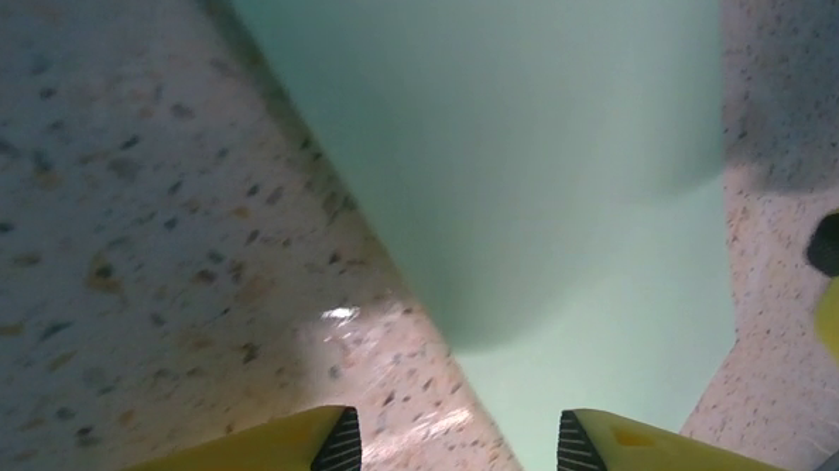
Question: Robot self-check: advance 20 millimetres in gripper direction; still short of the mint-green paper at pixel (497, 58)? True or false?
Answer: true

Question: To aim at the mint-green paper at pixel (497, 58), where should the TCP go, across and up or down? Reply in plain English.
Answer: Lining up the fingers on the mint-green paper at pixel (497, 58) means moving them 6 millimetres to the right and 56 millimetres up.

